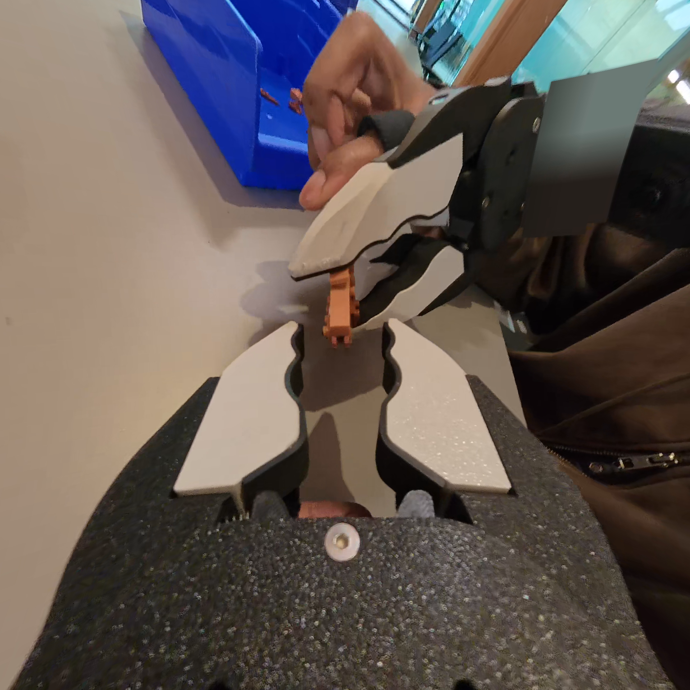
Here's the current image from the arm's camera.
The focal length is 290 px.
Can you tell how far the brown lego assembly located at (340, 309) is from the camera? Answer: 11.9 cm
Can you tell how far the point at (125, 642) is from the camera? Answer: 4.0 cm
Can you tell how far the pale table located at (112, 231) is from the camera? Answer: 18.2 cm
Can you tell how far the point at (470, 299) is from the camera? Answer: 36.3 cm
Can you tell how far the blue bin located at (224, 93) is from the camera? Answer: 23.4 cm
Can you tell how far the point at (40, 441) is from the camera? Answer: 11.9 cm
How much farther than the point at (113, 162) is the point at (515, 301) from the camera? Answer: 15.7 cm
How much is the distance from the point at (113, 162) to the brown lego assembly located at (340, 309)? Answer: 22.3 cm
